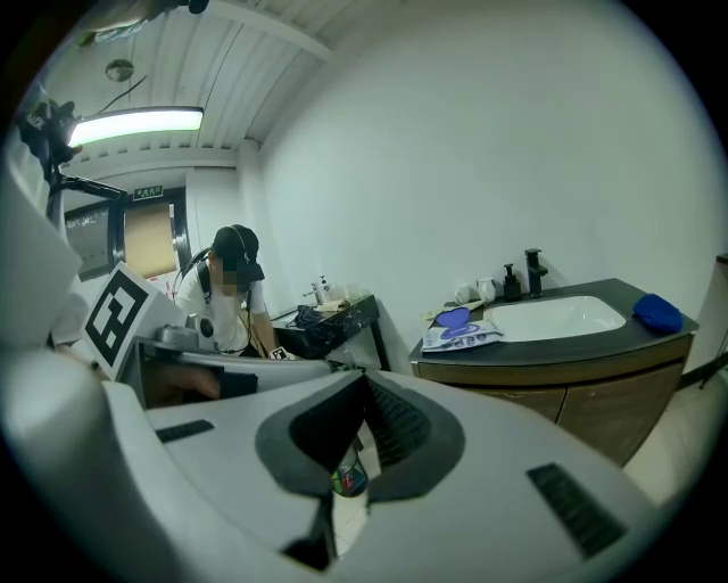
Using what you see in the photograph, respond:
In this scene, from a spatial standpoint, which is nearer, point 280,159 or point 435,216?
point 435,216

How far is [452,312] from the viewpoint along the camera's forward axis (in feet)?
1.766

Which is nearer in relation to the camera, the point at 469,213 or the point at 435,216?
the point at 469,213

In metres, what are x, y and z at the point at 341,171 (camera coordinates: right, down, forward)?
(-0.138, -0.736, 0.960)

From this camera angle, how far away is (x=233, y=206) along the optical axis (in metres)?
1.521

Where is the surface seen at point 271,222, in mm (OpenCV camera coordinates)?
(-947, -667, 1575)

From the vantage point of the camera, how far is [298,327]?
0.740 meters

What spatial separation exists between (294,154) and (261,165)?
2.244ft

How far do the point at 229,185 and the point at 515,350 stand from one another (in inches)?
101.33

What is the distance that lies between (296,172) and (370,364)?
1622 millimetres

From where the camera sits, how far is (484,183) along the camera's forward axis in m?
0.567

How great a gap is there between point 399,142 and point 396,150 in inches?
1.84

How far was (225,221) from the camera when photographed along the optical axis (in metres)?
1.472

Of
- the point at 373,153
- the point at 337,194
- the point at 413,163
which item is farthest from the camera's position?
the point at 337,194

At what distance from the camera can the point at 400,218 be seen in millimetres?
831

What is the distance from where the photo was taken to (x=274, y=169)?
4.473ft

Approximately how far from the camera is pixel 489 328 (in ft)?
1.249

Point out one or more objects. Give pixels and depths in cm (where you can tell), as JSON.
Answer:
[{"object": "waste bin", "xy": [347, 479]}, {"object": "pack", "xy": [461, 336], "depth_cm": 40.1}]
